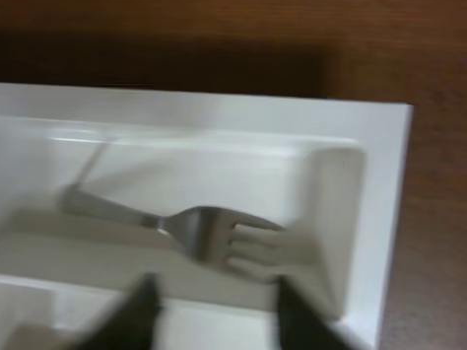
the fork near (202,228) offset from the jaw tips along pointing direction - 11.1 centimetres
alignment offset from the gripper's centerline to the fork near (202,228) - 0.8 centimetres left; 5.5 centimetres down
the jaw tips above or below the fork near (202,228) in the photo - below
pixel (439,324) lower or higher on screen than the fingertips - lower
